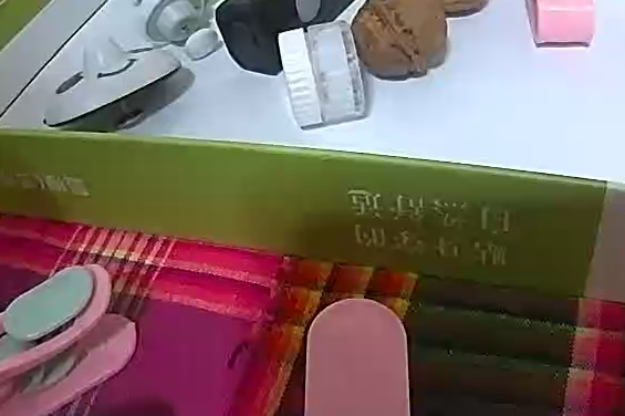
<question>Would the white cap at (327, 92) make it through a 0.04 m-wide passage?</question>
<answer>yes</answer>
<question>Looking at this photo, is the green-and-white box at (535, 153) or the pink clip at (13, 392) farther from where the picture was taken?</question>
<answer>the green-and-white box</answer>
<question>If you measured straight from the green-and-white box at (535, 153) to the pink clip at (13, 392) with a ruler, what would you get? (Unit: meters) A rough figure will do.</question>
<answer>roughly 0.14 m</answer>
